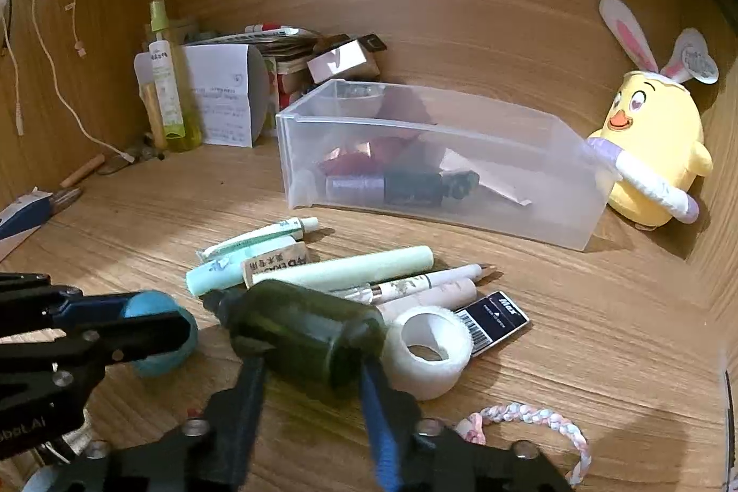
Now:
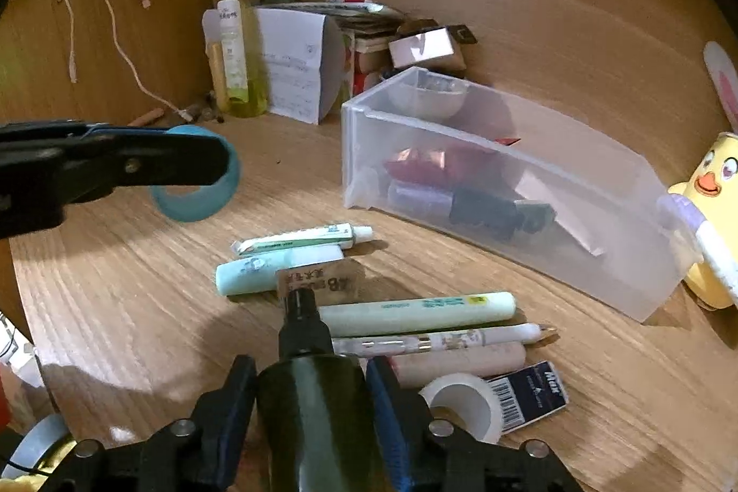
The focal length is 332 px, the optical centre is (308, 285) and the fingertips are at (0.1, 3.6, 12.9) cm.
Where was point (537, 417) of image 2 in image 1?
[503, 336]
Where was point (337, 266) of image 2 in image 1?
[294, 249]
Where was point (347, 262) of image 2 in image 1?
[302, 246]
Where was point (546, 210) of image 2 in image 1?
[469, 176]
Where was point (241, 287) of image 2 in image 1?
[212, 284]
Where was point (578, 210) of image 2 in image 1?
[499, 173]
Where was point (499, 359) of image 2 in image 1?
[453, 295]
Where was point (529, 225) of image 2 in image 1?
[456, 190]
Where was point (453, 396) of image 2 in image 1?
[421, 325]
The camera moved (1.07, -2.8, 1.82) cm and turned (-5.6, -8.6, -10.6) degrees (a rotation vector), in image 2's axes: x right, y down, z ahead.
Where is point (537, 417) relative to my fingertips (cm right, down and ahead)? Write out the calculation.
Same point in image 1: (503, 336)
Lens distortion: too large to triangulate
Depth ≈ 11.6 cm
Right of the camera ≈ 10.5 cm
Down from the camera ≈ 6.1 cm
Offset = (right, down, depth) − fingertips = (10.5, 6.1, 11.6) − (0.1, 3.6, 12.9) = (10.4, 2.5, -1.3) cm
Between the fingers? no
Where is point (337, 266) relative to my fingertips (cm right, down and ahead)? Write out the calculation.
Same point in image 1: (294, 249)
Lens distortion: small
Without the rotation = (294, 249) rotated by (5.6, 8.6, 10.6) degrees = (354, 218)
Disparity in y = 218 − 266 = -48 px
Pixels from centre = 218 − 285 = -67 px
Depth = (focal length × move down − pixels from centre × move ahead) ÷ disparity = (332 × (-2.8) − (-67) × 1.82) ÷ (-48) = (-929.6 − (-121.94)) ÷ (-48) = -807.66 ÷ (-48) = 16.8 cm
Right of the camera = (x − centre x) × depth ÷ focal length = (337 − 308) × 16.8 ÷ 332 = 1.5 cm
Down from the camera = (y − centre y) × depth ÷ focal length = (266 − 285) × 16.8 ÷ 332 = -1.0 cm
Offset = (right, down, depth) − fingertips = (1.5, -1.0, 16.8) − (0.1, 3.6, 12.9) = (1.4, -4.6, 3.9) cm
Between the fingers? no
